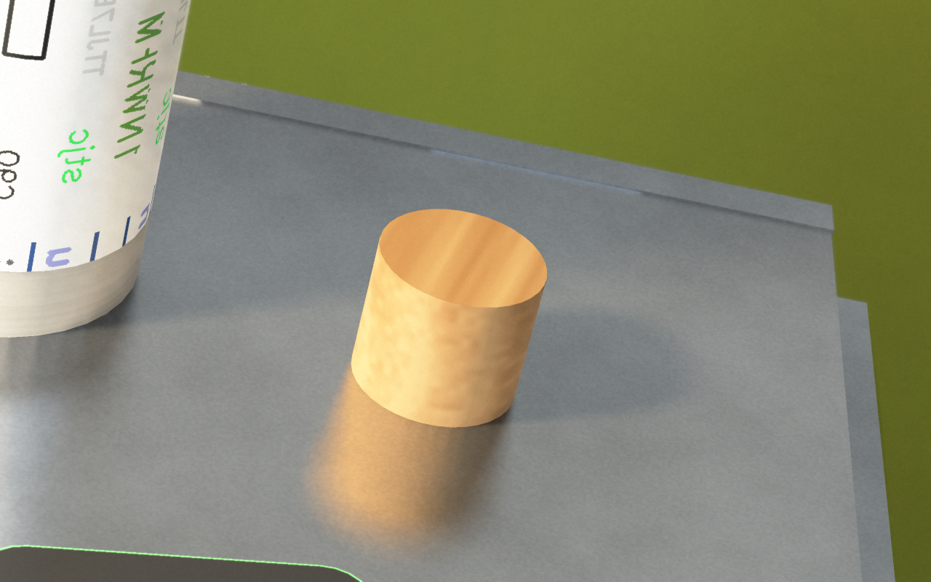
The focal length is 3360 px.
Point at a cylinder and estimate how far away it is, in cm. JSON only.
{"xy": [448, 317], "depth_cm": 61.8}
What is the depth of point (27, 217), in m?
0.61
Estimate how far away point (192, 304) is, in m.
0.65
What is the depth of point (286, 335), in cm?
64.5
